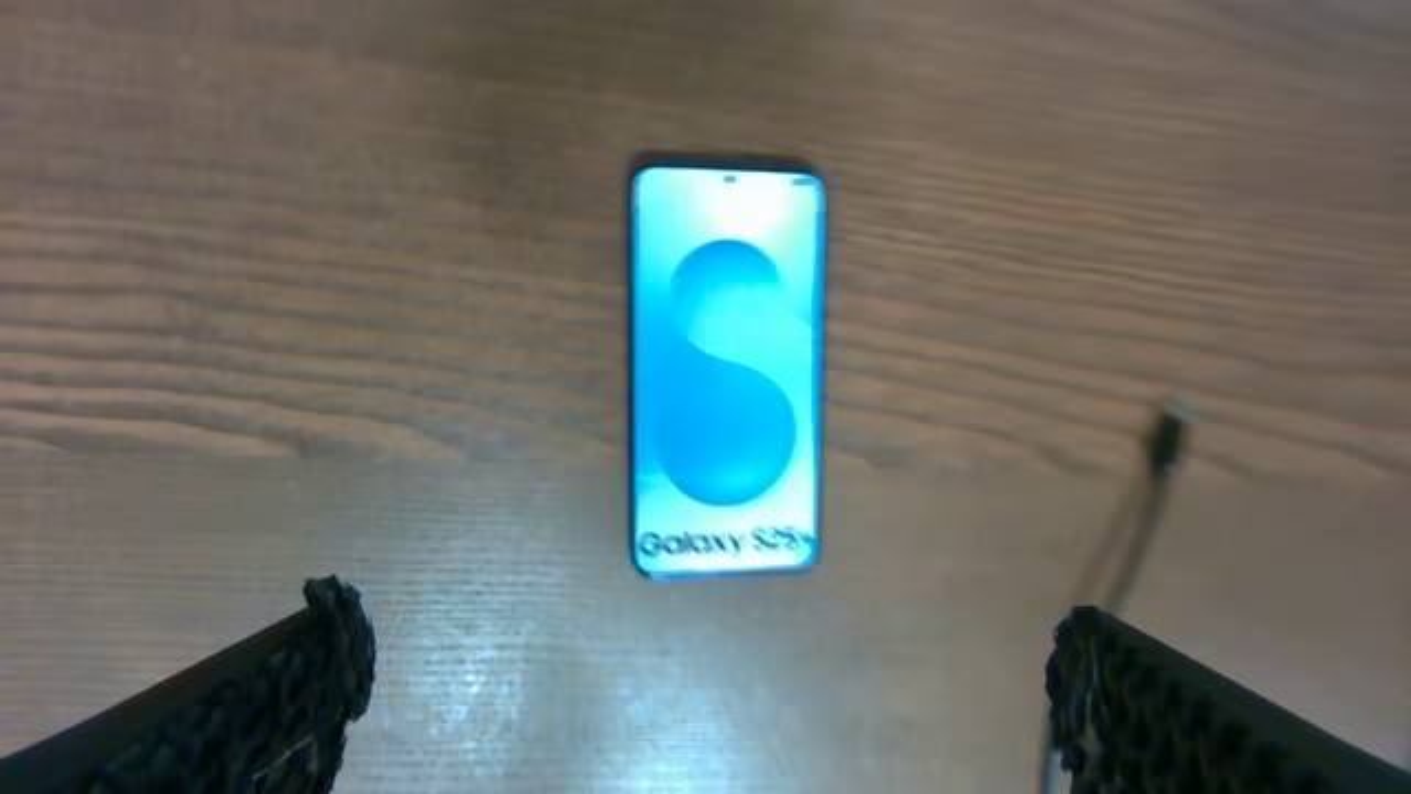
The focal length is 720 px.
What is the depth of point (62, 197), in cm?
23.7
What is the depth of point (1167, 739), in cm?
7.4
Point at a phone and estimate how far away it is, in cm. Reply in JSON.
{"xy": [728, 234], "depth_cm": 26.9}
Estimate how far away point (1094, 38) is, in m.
0.301
